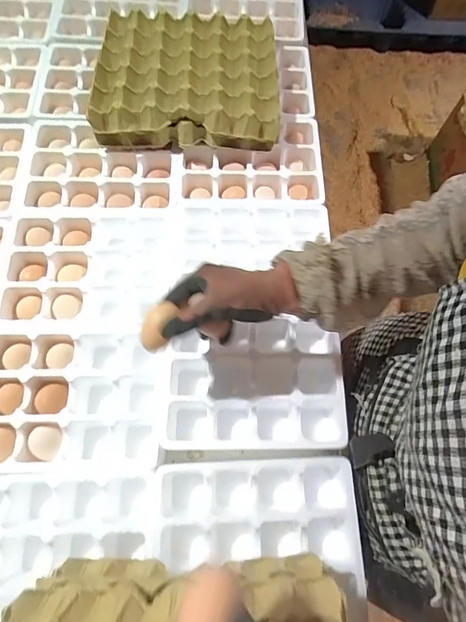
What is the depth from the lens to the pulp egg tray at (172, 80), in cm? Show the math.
Edge pixels: (93, 82), (279, 82)
True span parallel to the image plane ≈ 32.3 cm
Span in the image = 279 − 93 = 186 px
Focal length ≈ 390 px
Distance = focal length × true span / span in the image = 390 × 32.3 / 186 = 67.7 cm
